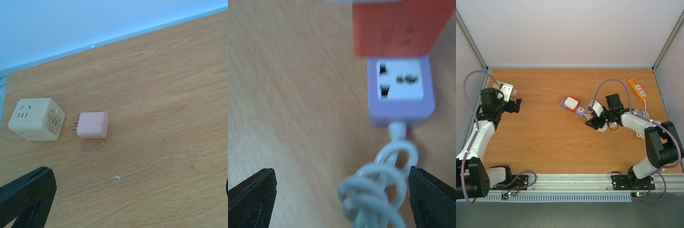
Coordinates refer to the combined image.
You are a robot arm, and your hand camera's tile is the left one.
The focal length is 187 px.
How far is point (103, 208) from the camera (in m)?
0.26
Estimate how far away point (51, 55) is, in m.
0.46
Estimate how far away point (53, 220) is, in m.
0.25
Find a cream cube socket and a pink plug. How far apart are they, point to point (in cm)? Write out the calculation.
Cream cube socket: at (36, 119), depth: about 27.7 cm
Pink plug: at (92, 125), depth: about 29.4 cm
Offset across the image: about 8.1 cm
Depth offset = 29.4 - 27.7 = 1.7 cm
Straight-line distance = sqrt(offset across the image^2 + depth offset^2) = sqrt(8.1^2 + 1.7^2) = 8.3 cm
